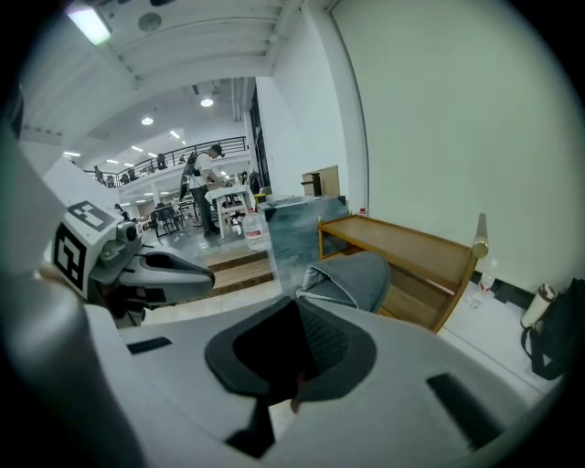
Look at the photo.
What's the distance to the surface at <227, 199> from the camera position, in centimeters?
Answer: The distance from the camera to the surface at <227, 199> is 196.9 cm.
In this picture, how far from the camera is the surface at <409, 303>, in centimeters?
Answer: In camera coordinates, the surface at <409, 303> has a depth of 40.3 cm.
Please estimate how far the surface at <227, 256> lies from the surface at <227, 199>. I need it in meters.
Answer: Measured point to point, the surface at <227, 256> and the surface at <227, 199> are 0.896 m apart.
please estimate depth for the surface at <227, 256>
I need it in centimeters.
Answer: Seen from the camera, the surface at <227, 256> lies at a depth of 160.6 cm.
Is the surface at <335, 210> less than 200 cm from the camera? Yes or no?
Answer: yes
